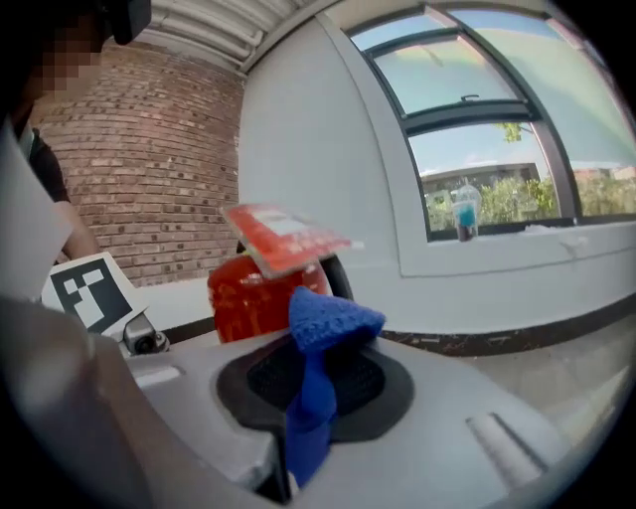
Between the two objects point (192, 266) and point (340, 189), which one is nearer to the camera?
point (340, 189)

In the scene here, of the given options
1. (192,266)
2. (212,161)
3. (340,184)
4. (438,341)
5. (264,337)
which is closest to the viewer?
(264,337)

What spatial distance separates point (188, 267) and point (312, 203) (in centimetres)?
85.0

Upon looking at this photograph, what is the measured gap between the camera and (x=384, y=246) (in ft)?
1.66

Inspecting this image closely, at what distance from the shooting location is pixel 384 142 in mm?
448

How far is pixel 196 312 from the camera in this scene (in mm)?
726

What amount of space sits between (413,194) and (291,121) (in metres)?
0.80

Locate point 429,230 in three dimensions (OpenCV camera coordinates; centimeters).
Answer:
(34.7, -7.2, 40.8)

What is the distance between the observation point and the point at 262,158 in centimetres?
86.6

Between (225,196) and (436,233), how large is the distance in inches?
50.53

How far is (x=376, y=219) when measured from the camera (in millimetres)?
515

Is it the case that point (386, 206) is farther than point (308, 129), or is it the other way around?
point (308, 129)

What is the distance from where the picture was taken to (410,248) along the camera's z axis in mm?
438

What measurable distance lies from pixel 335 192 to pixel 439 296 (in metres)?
0.55

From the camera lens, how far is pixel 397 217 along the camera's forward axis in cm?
45.5

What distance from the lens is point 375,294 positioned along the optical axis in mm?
522

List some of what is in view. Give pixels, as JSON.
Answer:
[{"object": "window", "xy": [496, 129]}]

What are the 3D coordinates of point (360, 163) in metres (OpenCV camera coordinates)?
(0.159, -0.351, 0.527)
